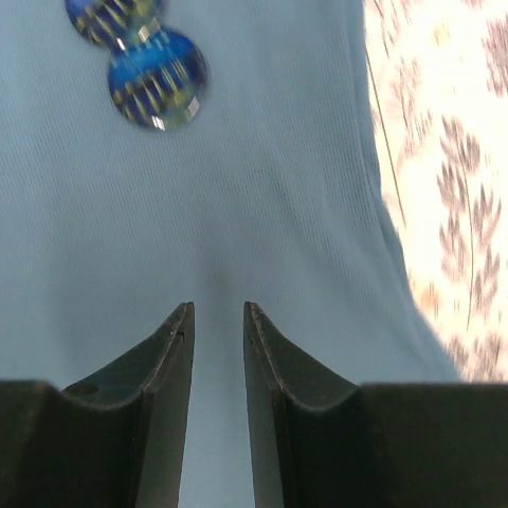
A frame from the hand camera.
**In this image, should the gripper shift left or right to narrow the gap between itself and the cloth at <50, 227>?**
Left.

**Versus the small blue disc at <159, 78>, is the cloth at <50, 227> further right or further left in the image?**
Left.

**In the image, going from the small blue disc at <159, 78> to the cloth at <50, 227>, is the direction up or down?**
Down.

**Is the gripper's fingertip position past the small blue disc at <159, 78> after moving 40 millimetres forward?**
No.

